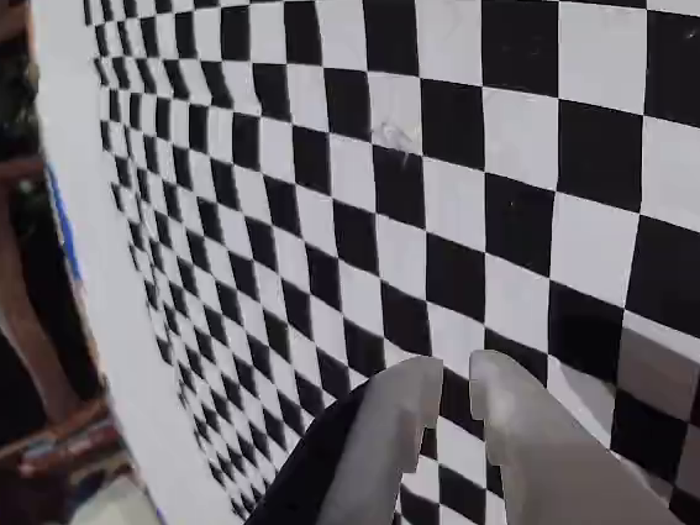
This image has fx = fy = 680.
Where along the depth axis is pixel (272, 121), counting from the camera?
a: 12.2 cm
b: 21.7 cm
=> b
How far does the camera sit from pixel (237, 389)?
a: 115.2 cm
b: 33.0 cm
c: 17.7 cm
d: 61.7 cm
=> b
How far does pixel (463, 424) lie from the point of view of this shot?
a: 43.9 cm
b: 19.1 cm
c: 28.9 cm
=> b
